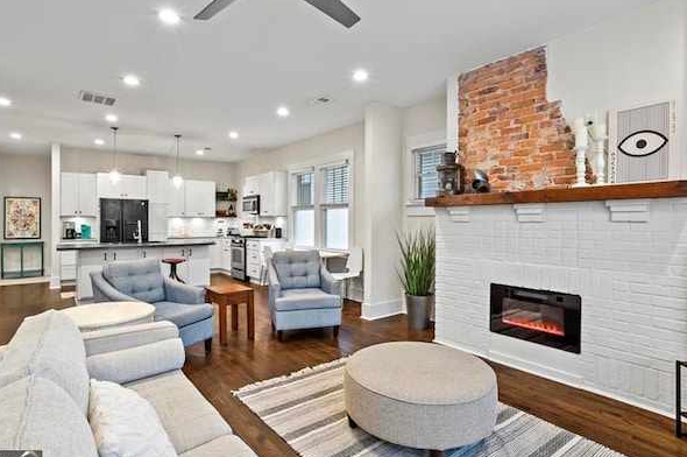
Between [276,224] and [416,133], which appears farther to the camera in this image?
[276,224]

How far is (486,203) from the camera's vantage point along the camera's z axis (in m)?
3.56

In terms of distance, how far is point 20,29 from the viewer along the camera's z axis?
3060 millimetres

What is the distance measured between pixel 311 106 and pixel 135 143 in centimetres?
438

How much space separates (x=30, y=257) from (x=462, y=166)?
9.57 metres

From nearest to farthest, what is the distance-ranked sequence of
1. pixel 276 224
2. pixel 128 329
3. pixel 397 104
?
pixel 128 329 < pixel 397 104 < pixel 276 224

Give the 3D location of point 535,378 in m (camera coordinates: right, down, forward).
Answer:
(1.61, 1.26, 3.20)

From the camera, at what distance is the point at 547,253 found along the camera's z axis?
10.7ft

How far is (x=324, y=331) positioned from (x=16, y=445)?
3718 mm

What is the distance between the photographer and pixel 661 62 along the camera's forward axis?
2739mm

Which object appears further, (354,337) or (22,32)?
(354,337)

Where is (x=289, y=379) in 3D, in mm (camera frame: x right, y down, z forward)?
(-442, 1231, 3097)

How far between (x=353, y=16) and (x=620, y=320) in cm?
286

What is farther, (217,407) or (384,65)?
(384,65)

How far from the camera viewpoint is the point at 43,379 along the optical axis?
3.81 feet

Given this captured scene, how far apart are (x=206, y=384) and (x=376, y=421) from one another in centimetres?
160

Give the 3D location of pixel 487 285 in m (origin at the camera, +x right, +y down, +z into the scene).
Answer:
(1.40, 0.55, 3.70)

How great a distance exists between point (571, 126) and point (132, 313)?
395 centimetres

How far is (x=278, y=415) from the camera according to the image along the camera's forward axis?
255cm

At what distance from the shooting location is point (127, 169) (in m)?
8.49

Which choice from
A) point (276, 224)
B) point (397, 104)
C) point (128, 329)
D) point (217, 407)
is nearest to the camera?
point (128, 329)

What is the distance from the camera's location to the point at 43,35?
3.16 m

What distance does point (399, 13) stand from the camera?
287 cm
